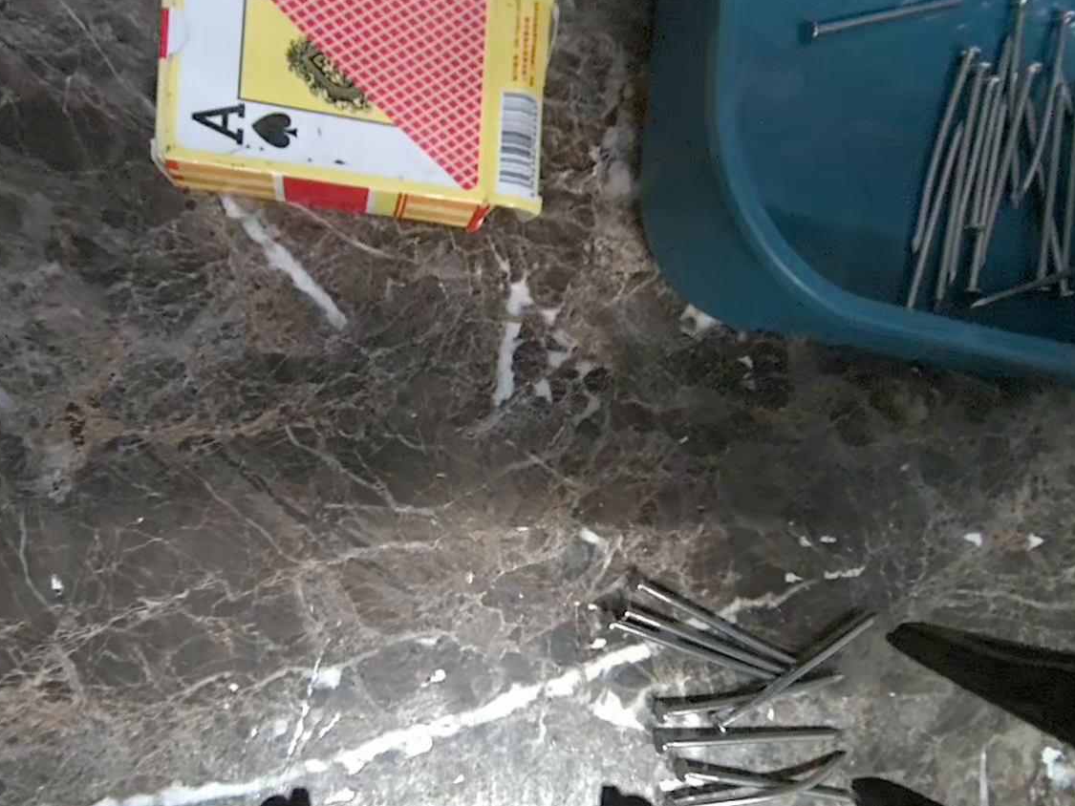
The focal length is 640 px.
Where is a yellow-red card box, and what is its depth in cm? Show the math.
Position in the image: (352, 62)
Edge pixels: (158, 43), (543, 96)
Size in the image = √((543 - 158)² + (96 - 43)²) = 389 px
True size ≈ 10.6 cm
Depth = focal length · true size / size in the image = 640 · 10.6 / 389 = 17.4 cm
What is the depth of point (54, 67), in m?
0.18
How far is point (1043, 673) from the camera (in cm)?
12.6
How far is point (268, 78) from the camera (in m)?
0.18
